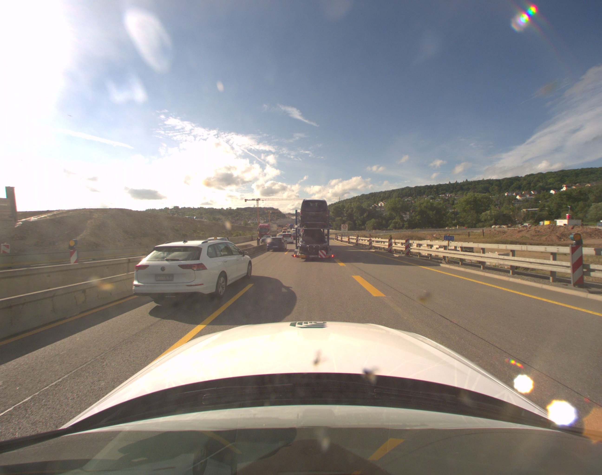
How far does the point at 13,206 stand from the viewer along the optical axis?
64.5 feet

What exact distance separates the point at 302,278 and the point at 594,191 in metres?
8.31

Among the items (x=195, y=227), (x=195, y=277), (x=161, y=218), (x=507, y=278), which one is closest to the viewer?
(x=195, y=277)

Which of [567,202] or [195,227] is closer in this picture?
[567,202]

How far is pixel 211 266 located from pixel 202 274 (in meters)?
0.48

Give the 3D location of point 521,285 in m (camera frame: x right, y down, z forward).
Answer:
(6.55, 1.46, 6.82)

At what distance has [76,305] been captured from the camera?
15.0ft

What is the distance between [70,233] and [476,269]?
30.0 metres

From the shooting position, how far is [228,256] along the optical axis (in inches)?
254

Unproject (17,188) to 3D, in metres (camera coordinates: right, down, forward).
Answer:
(-25.29, -4.14, 19.81)

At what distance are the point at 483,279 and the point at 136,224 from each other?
34.3m

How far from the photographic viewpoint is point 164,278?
14.6 feet

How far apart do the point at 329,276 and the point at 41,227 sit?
24.4 m

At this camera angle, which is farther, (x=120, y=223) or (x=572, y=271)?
(x=120, y=223)

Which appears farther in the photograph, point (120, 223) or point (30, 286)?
point (120, 223)

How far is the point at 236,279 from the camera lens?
6.82 meters

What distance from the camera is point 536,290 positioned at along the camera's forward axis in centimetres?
618

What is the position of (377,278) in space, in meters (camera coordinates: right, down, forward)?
(2.62, 1.49, 8.12)

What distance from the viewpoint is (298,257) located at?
44.5ft

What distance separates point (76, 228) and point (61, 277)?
20.9m

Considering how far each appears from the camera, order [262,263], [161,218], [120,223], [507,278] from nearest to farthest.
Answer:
[507,278] < [262,263] < [120,223] < [161,218]

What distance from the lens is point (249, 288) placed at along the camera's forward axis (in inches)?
266

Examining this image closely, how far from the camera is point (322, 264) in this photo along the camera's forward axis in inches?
494
